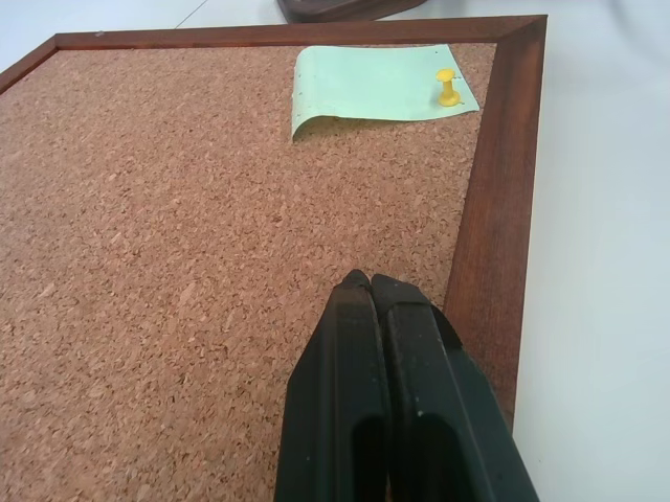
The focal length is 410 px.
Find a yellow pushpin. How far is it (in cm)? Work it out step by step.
Position in the image: (448, 87)
Opposite edges: (447, 68), (449, 105)
Apparent size = sqrt((449 - 447)**2 + (105 - 68)**2) = 37 px
Real size ~ 1.3 cm
Depth = focal length * real size / apparent size = 410 * 1.3 / 37 = 14.4 cm
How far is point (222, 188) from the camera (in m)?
0.142
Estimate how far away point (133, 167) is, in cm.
16.0
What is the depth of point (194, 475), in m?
0.086
